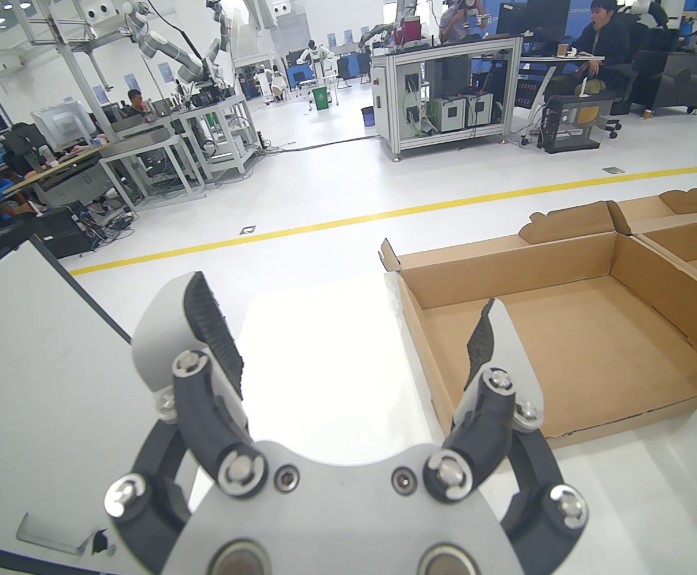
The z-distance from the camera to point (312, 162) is 11.1 ft.
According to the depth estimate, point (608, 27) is 7.0 ft from the camera.
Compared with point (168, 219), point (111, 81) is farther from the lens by 2.9 ft.
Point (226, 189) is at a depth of 10.5 ft.
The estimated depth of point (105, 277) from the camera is 7.0 ft.
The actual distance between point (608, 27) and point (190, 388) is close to 12.8 ft.
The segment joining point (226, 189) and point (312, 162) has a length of 3.6 ft.
